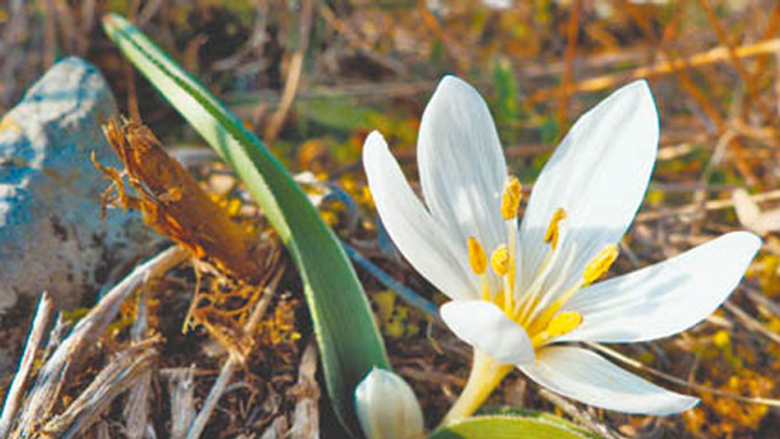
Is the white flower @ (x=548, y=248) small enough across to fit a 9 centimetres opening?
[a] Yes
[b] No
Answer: a
